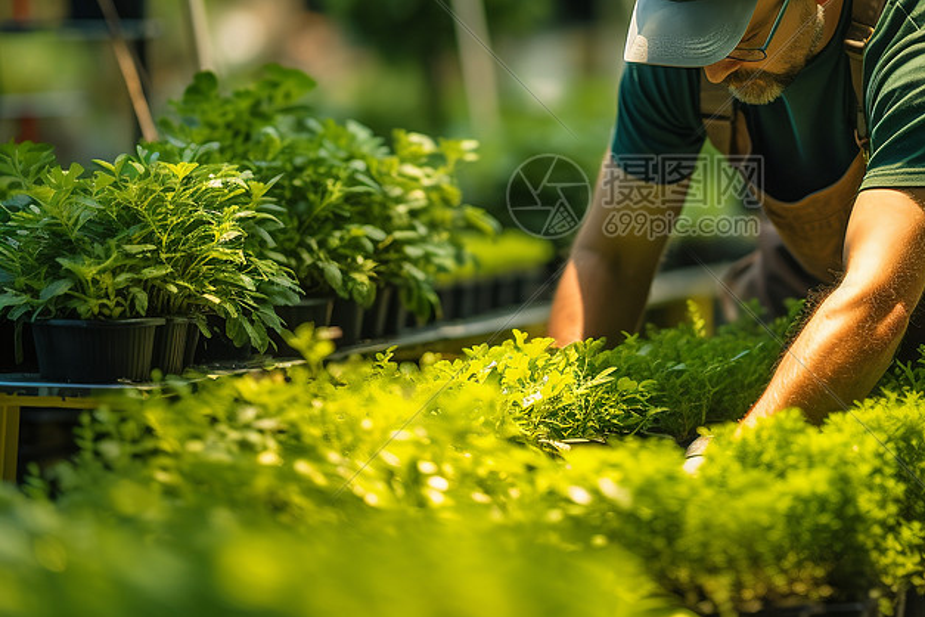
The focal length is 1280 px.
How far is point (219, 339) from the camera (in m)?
2.352
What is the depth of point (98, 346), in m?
2.117
